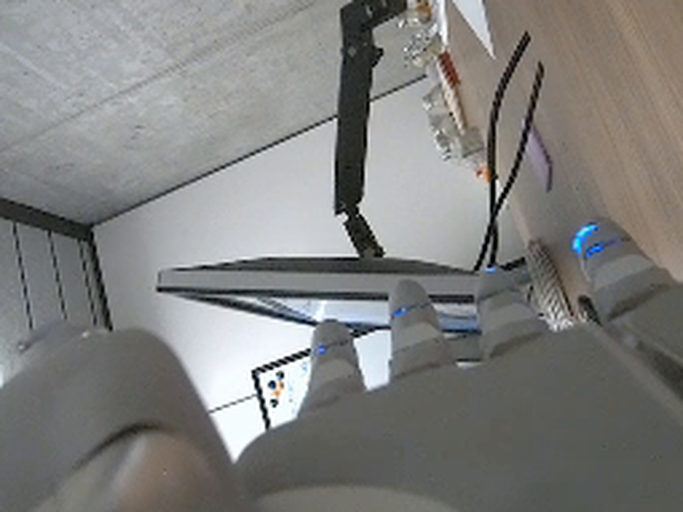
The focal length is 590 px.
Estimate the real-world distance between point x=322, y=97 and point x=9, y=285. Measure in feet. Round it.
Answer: 4
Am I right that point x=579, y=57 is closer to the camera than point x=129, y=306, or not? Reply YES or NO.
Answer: YES
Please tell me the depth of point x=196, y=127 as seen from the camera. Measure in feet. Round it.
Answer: 7
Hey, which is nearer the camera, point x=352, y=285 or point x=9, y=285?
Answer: point x=352, y=285
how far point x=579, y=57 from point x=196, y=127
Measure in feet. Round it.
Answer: 6
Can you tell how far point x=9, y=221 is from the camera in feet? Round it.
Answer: 7
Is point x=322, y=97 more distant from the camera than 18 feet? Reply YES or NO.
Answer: NO
